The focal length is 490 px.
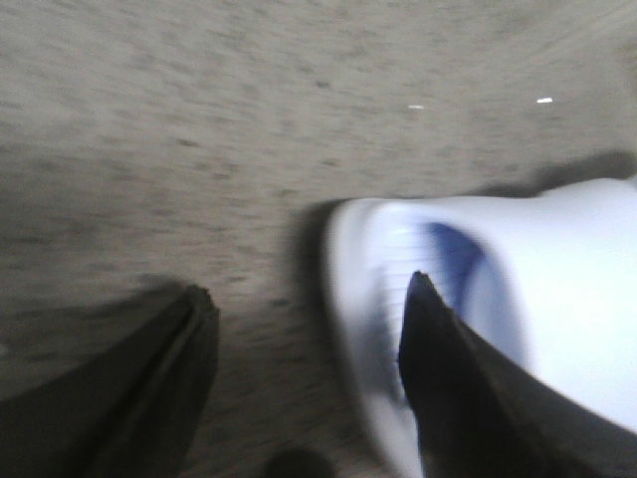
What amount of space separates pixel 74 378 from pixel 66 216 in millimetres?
55

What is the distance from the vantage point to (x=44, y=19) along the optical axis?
0.414ft

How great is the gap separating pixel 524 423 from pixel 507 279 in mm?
90

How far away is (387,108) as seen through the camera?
196mm

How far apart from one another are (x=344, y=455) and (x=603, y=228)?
0.125m

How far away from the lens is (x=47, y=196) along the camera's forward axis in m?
0.117

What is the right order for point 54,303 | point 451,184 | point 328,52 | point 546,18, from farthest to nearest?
1. point 546,18
2. point 451,184
3. point 328,52
4. point 54,303

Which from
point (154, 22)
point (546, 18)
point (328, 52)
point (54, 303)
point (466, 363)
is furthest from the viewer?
point (546, 18)

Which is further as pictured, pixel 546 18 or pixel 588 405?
pixel 546 18

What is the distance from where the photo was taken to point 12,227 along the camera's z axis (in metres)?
0.111

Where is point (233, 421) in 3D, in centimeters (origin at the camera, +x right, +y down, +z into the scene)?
(-2.3, 5.4, 12.9)

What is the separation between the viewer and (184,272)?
13.1cm

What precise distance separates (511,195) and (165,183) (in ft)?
0.533

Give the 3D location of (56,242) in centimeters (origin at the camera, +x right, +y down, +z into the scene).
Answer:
(-6.2, 0.6, 11.6)

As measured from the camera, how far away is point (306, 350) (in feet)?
0.482

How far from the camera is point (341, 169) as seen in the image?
0.567 feet

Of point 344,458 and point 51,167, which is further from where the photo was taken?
point 344,458

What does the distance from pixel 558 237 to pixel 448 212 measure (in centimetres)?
4.1

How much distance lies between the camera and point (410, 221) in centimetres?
15.4

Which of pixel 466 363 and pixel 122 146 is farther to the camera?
pixel 122 146

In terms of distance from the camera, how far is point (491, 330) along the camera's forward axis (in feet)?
0.508

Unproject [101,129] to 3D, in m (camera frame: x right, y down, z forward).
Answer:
(-0.057, -0.023, 0.128)

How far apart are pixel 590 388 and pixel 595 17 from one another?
11.75 inches
